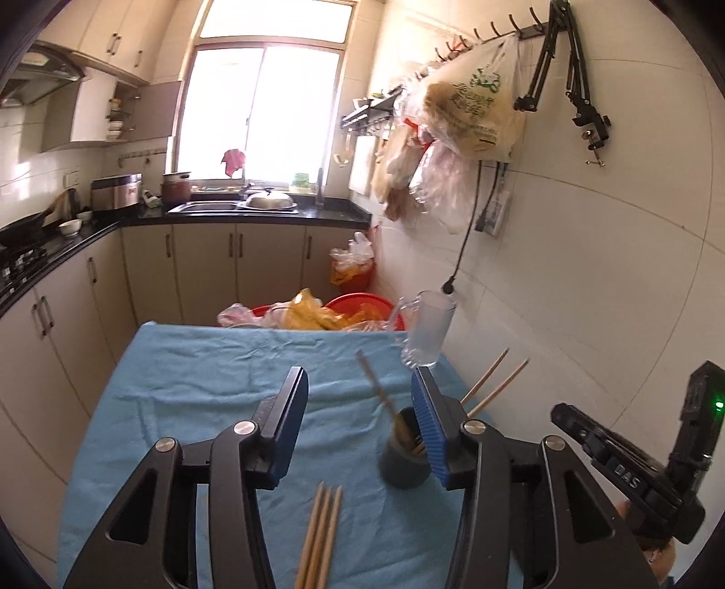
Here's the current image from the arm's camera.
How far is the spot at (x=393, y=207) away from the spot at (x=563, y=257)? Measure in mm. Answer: Approx. 761mm.
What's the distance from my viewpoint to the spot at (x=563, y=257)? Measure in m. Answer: Approx. 0.426m.
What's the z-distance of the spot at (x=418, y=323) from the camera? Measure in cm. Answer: Approx. 53.9cm.
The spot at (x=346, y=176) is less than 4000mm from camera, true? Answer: Yes.
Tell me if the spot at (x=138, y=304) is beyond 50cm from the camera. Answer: Yes.
